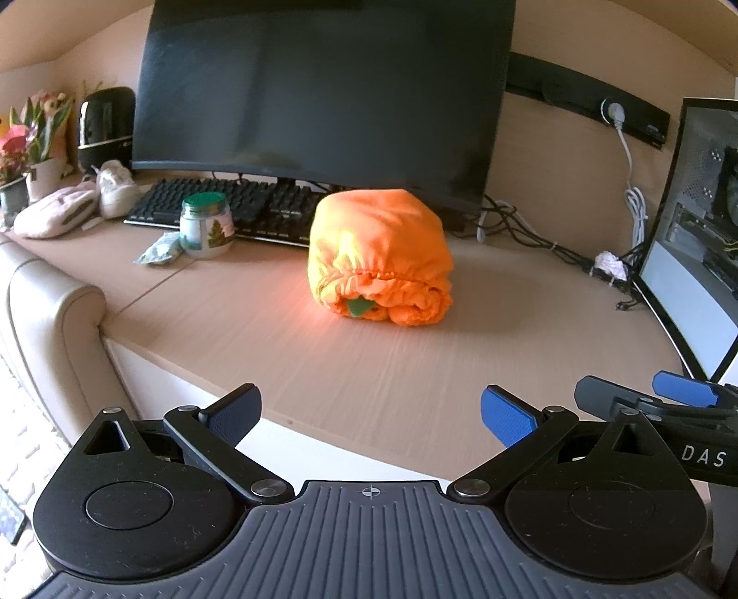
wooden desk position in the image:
(x=369, y=369)
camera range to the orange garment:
336 mm
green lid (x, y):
(x=205, y=201)
